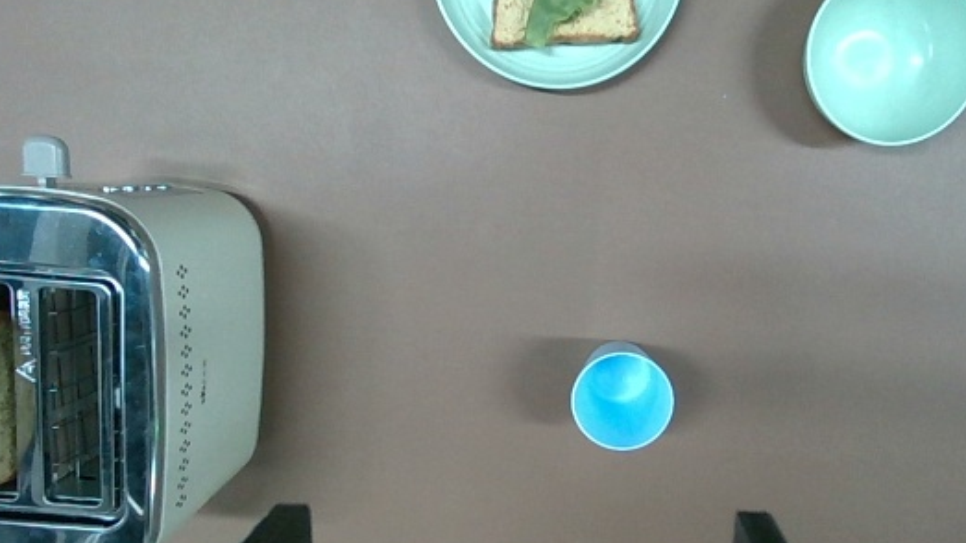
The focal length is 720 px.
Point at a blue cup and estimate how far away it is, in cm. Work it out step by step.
Position in the image: (623, 396)
Endpoints: (585, 434), (656, 363)
Size in the image = sqrt((656 - 585)**2 + (434 - 363)**2) = 100 px
Physical size ~ 8.1 cm
Depth = focal length * physical size / size in the image = 720 * 8.1 / 100 = 58.3 cm
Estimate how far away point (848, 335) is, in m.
0.621
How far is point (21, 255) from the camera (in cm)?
42.5
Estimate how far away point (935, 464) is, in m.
0.639
